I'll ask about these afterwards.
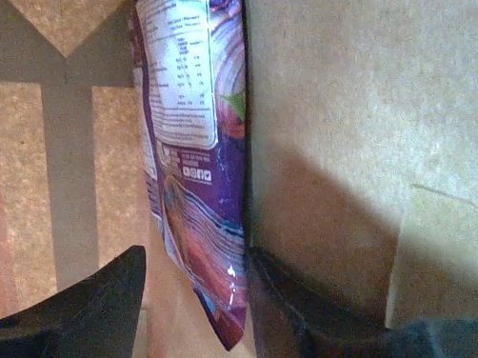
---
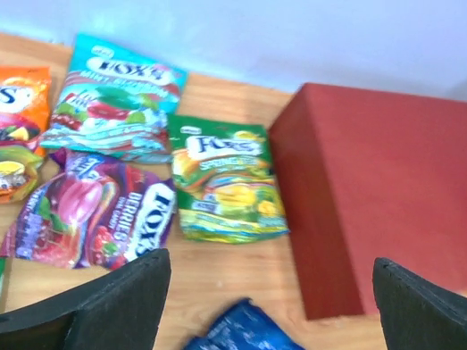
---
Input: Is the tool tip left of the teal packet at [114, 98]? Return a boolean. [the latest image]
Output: False
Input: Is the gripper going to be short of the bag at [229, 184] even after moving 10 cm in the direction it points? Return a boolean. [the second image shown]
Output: True
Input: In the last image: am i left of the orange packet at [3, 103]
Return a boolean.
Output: False
